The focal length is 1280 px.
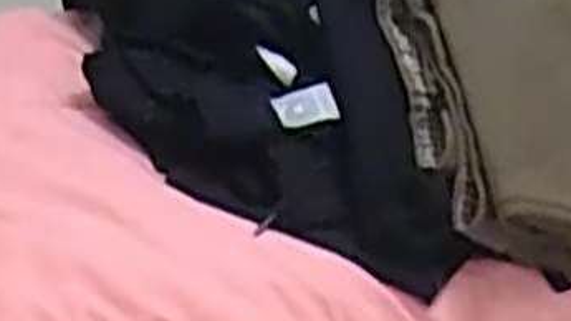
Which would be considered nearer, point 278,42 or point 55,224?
point 55,224

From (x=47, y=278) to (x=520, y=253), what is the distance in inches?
10.87

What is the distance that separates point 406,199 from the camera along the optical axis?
0.773 meters

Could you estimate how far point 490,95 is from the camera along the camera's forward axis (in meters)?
0.773

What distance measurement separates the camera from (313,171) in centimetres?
80.9

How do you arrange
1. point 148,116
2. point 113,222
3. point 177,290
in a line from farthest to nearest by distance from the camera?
point 148,116
point 113,222
point 177,290

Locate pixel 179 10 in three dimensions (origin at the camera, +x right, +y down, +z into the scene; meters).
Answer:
(-0.078, -0.110, 0.946)

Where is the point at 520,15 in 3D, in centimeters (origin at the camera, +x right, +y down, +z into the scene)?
(15.8, -9.7, 85.3)

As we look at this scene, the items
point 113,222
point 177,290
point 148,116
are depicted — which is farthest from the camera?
point 148,116

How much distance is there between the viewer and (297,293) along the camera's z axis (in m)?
0.721

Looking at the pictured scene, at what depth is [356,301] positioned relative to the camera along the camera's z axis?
73.5cm

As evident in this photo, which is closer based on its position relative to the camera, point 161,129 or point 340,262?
point 340,262

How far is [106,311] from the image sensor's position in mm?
696

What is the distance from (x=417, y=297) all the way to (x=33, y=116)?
306 mm

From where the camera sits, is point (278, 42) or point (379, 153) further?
point (278, 42)

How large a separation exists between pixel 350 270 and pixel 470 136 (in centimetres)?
10.9

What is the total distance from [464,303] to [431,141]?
0.329 ft

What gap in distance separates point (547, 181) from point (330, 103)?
0.150 meters

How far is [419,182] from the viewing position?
0.778 metres

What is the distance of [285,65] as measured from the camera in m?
0.871

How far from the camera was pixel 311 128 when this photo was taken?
0.809 metres

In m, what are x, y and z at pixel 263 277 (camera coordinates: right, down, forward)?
(-0.012, 0.066, 0.722)

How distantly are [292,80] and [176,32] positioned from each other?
125mm
